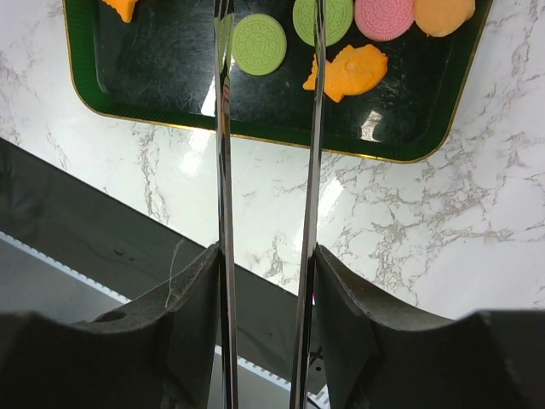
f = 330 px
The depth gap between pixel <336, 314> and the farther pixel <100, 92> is 21.4cm.
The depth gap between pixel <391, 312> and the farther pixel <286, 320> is 29.5cm.
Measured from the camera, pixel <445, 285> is 32.0cm away.
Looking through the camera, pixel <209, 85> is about 28.7cm away.
